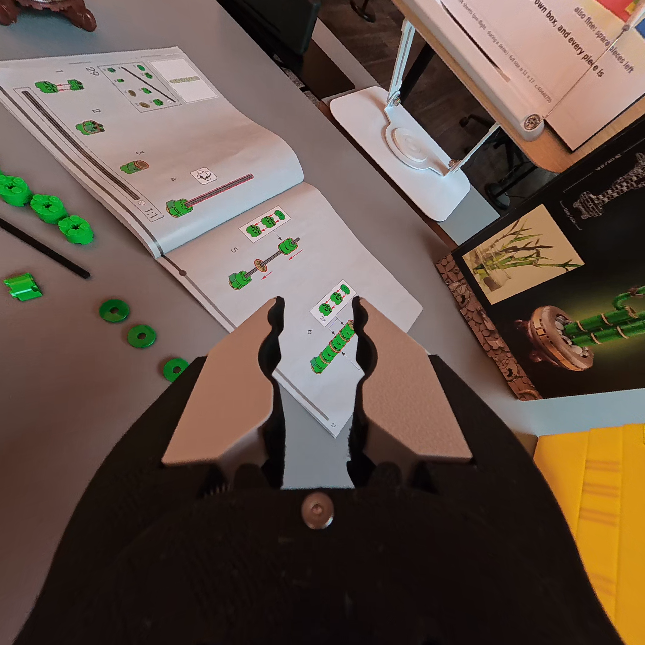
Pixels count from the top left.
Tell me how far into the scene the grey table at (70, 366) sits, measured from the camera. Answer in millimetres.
approximately 163 millimetres
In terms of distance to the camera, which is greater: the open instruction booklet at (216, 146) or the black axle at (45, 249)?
the open instruction booklet
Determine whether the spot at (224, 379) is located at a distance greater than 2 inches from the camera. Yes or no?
yes
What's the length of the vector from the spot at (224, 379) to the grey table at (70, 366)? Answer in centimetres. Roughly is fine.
approximately 15 centimetres
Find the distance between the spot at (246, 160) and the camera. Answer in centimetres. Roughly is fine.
approximately 25 centimetres
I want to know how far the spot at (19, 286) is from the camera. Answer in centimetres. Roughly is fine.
approximately 16 centimetres
